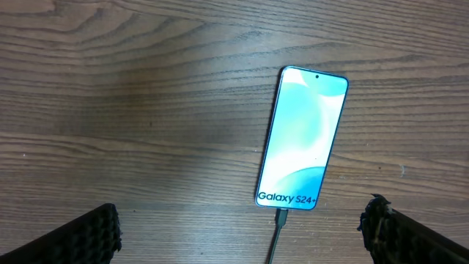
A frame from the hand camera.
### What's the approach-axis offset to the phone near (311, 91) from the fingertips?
Roughly 17.0 cm ahead of the tips.

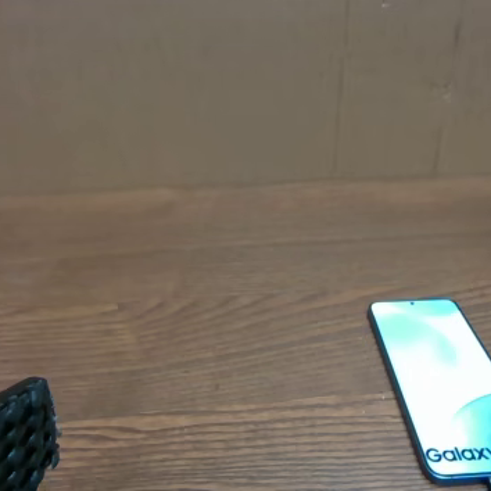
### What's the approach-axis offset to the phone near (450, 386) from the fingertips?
Roughly 15.9 cm ahead of the tips.

